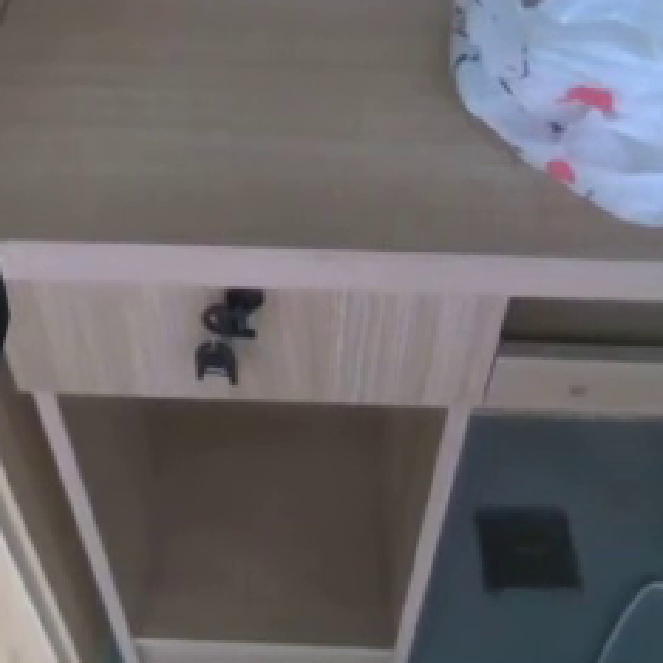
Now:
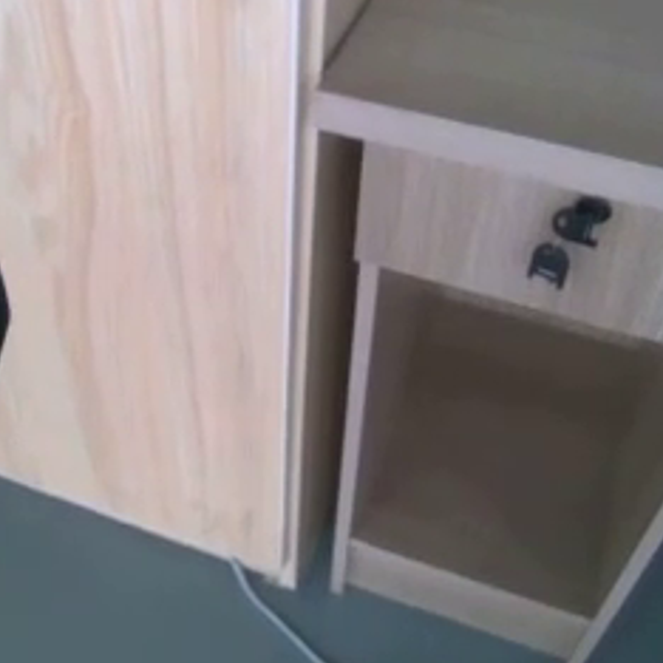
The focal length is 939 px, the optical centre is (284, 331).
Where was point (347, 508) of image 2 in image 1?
[118, 614]
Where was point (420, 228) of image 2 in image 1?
[75, 351]
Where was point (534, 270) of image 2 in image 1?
[203, 370]
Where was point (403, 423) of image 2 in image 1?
[167, 493]
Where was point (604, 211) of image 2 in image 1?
[256, 298]
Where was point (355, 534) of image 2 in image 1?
[137, 633]
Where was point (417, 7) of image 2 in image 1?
[12, 103]
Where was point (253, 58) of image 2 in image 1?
out of view
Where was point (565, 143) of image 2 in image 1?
[189, 239]
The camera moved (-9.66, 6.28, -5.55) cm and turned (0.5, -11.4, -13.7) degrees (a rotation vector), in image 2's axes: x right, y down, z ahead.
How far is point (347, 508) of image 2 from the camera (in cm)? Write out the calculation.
In image 1: (118, 614)
Lens distortion: small
Without the rotation = (118, 614) rotated by (-0.5, 11.4, 13.7) degrees = (243, 592)
Shift in x = 243 - 347 = -104 px
Pixels from centre = 243 - 284 = -41 px
Depth = (focal length * move right - pixels from centre * move ahead) / shift = (939 * (-9.66) - (-41) * (-5.55)) / (-104) = (-9070.74 - 227.55) / (-104) = -9298.29 / (-104) = 89.4 cm
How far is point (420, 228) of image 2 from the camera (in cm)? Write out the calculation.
In image 1: (75, 351)
Lens distortion: small
Without the rotation = (75, 351) rotated by (-0.5, 11.4, 13.7) degrees = (264, 332)
Shift in x = 264 - 420 = -156 px
Pixels from centre = 264 - 284 = -20 px
Depth = (focal length * move right - pixels from centre * move ahead) / shift = (939 * (-9.66) - (-20) * (-5.55)) / (-156) = (-9070.74 - 111) / (-156) = -9181.74 / (-156) = 58.9 cm
